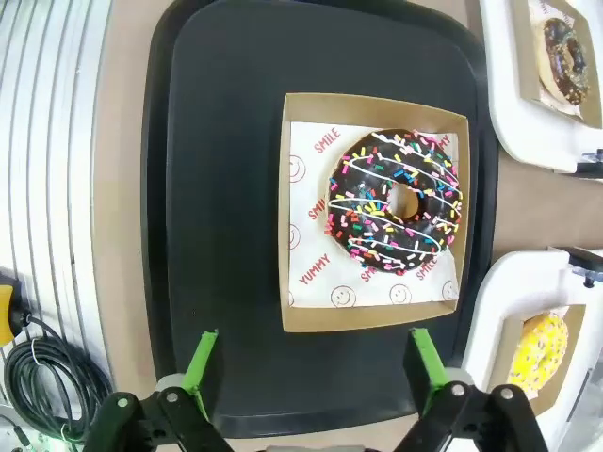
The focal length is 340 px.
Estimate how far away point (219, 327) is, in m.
0.233
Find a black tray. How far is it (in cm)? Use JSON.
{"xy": [227, 58], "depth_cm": 20.6}
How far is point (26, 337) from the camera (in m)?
0.320
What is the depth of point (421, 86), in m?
0.236
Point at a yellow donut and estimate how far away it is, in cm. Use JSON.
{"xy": [543, 346], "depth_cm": 26.0}
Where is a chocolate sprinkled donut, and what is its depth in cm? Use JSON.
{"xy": [390, 244], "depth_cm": 20.5}
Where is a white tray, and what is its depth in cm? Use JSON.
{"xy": [537, 136], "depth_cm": 24.7}
